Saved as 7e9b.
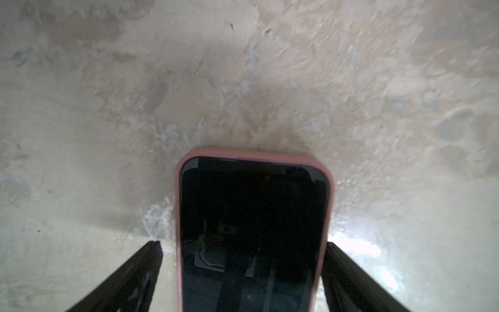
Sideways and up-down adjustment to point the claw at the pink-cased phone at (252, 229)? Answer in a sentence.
The in-plane displacement between the gripper axis and the pink-cased phone at (252, 229) amounts to 5 mm right and 19 mm up.

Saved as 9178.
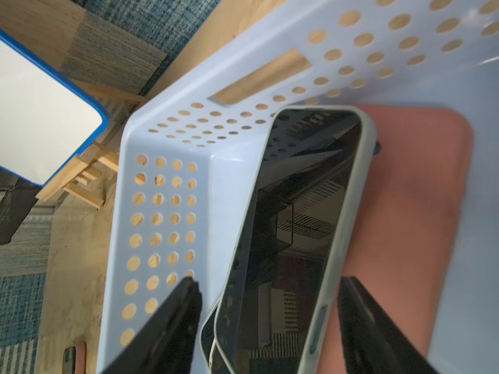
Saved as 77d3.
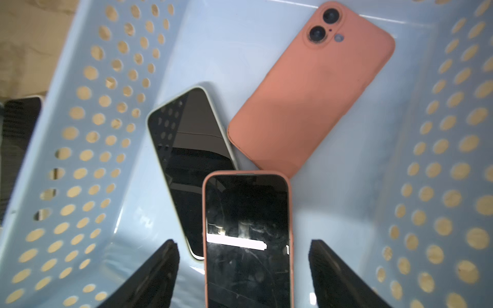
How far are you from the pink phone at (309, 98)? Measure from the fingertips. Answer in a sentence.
The pink phone at (309, 98) sits 125 mm from the gripper's fingertips.

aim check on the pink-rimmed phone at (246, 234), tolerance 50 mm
yes

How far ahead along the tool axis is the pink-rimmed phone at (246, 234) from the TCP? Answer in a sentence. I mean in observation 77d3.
Counting only the direction the gripper points, the pink-rimmed phone at (246, 234) is ahead of the jaw tips by 40 mm.

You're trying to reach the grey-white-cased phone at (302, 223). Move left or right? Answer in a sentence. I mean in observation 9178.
The lateral correction needed for the grey-white-cased phone at (302, 223) is to the right.

